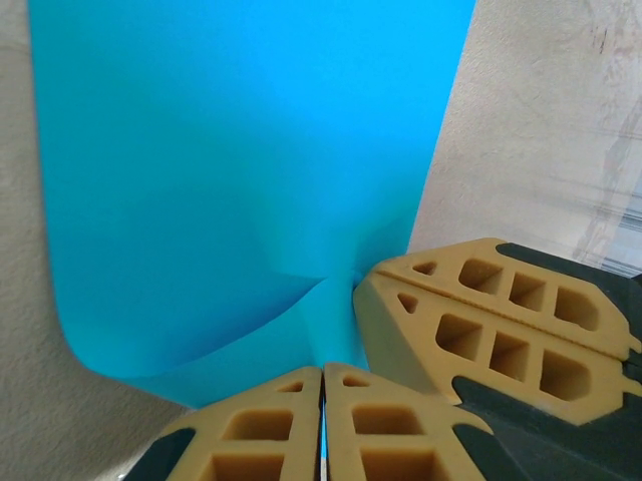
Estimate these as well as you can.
- left or right from the jaws to the turquoise paper sheet at <237, 147>: left
- the turquoise paper sheet at <237, 147> offset from the fingertips along pointing direction (millimetres): 5
- Tool tip up/down in camera frame to the turquoise paper sheet at <237, 147>: up
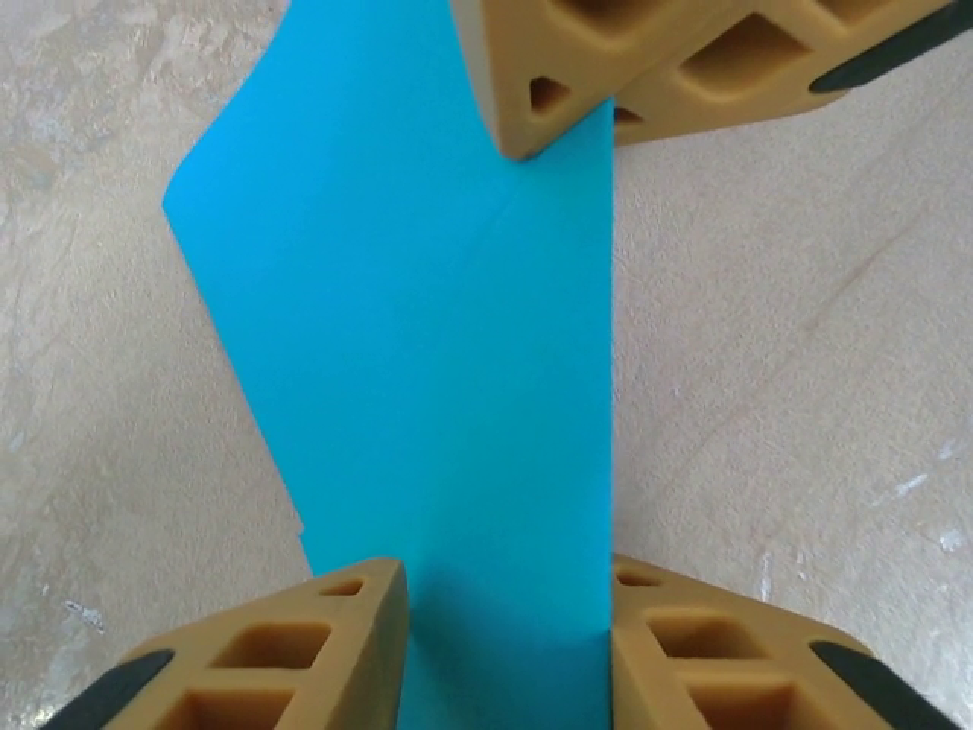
- left or right from the jaws to the paper at <312, 189>: left
- the paper at <312, 189> offset from the fingertips along pointing direction (millimetres): 61
- Tool tip up/down in camera frame to the paper at <312, 189>: up
